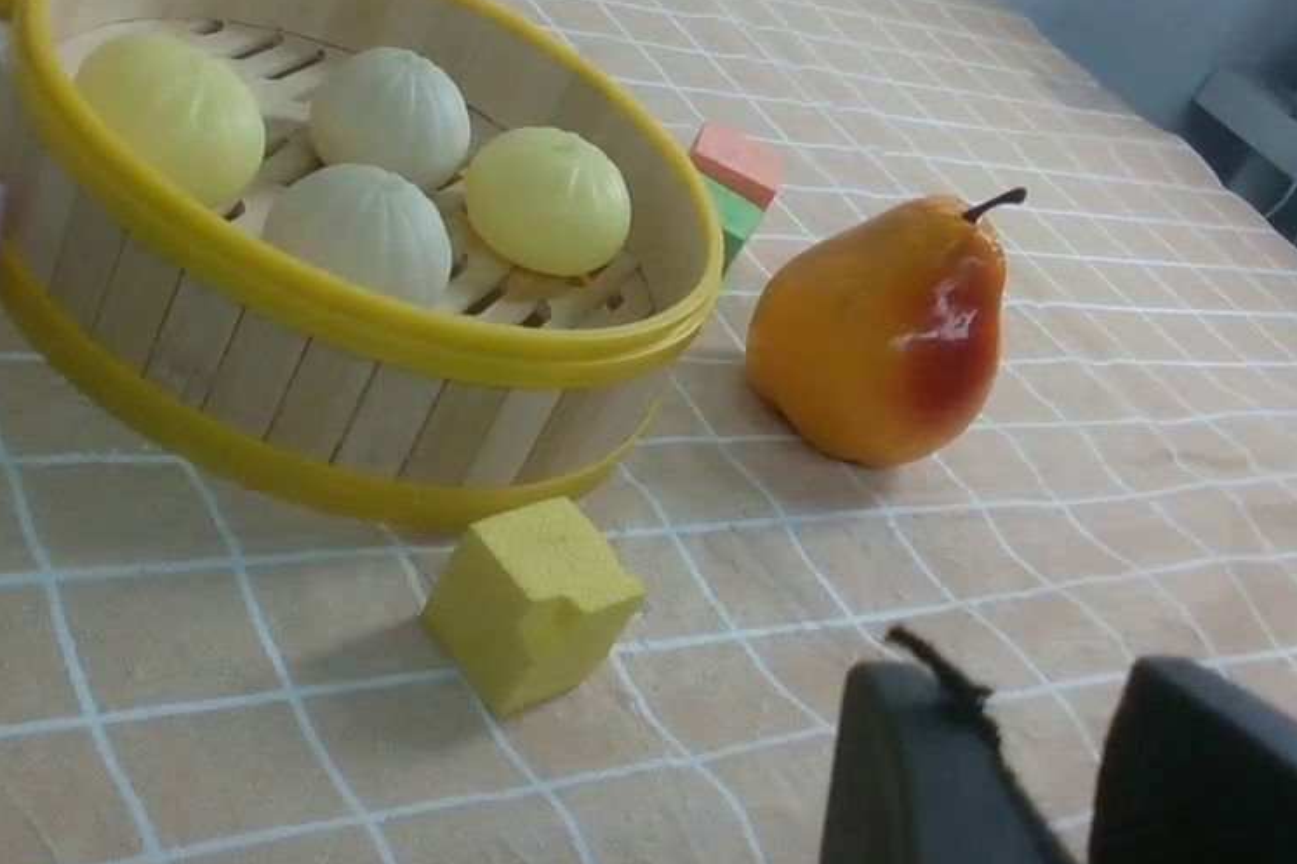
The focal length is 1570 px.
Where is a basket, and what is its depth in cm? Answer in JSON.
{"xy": [407, 414], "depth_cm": 39.9}
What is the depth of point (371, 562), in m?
0.406
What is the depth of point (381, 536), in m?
0.415
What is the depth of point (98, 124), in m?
0.393
